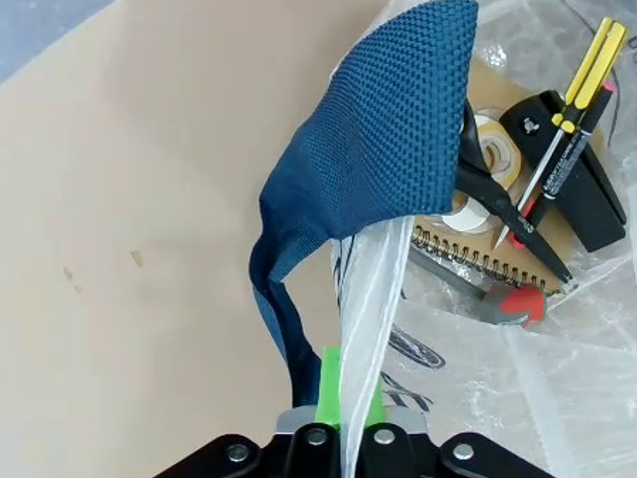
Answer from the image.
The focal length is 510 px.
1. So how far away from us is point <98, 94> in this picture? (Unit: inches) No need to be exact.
15 inches
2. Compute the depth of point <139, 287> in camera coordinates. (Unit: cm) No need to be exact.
37 centimeters
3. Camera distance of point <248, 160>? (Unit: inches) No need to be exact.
15 inches
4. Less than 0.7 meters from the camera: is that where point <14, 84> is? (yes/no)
yes
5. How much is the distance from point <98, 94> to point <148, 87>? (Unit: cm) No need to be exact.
4 centimeters
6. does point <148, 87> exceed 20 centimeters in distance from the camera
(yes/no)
yes
